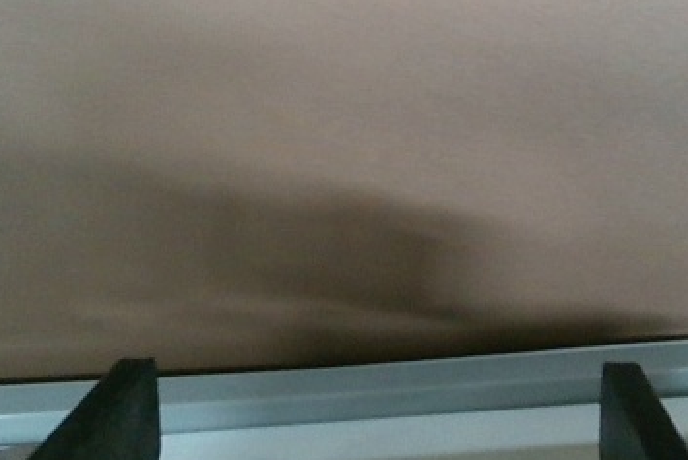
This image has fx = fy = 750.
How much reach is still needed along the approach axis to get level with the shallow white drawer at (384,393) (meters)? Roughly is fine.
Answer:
0.02 m
